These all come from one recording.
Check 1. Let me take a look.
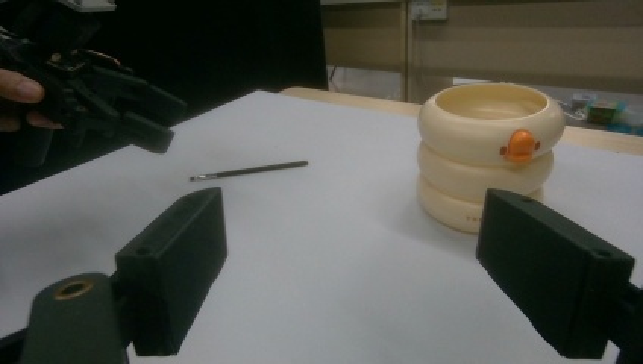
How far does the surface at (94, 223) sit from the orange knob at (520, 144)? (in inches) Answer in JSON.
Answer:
{"answer_in": 16.2}
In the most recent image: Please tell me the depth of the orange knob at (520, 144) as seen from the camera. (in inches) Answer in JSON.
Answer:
{"answer_in": 8.5}
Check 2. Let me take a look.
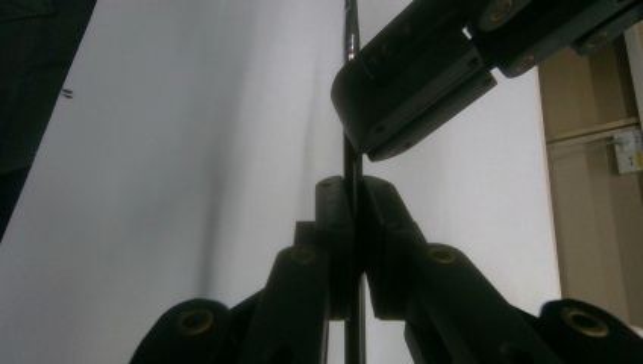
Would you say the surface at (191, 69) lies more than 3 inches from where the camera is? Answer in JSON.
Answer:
{"answer": true}
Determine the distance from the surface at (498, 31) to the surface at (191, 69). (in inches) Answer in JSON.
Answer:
{"answer_in": 4.5}
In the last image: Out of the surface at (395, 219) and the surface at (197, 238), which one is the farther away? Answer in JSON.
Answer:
{"answer": "surface at (197, 238)"}
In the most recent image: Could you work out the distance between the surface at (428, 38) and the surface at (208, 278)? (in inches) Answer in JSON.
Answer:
{"answer_in": 4.5}
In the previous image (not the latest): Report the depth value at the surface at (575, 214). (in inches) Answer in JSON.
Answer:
{"answer_in": 11.0}
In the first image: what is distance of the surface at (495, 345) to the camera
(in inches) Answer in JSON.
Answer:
{"answer_in": 7.7}
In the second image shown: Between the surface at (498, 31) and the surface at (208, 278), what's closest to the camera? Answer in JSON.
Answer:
{"answer": "surface at (498, 31)"}
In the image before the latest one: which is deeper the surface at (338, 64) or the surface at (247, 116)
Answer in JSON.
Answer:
{"answer": "surface at (338, 64)"}
